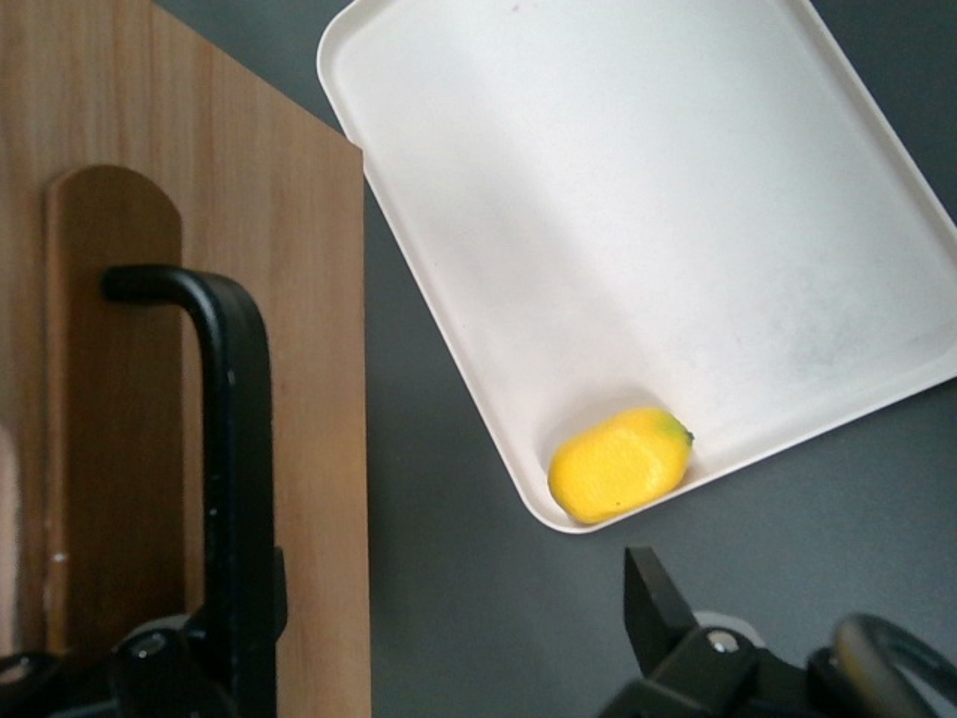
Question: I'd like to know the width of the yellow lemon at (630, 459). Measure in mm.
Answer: Approximately 48 mm.

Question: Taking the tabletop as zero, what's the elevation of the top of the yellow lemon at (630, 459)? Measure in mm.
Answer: Approximately 48 mm.

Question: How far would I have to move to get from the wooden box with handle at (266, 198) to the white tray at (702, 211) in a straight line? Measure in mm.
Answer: Approximately 249 mm.

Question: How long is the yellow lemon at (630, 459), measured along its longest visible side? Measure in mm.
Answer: Approximately 80 mm.

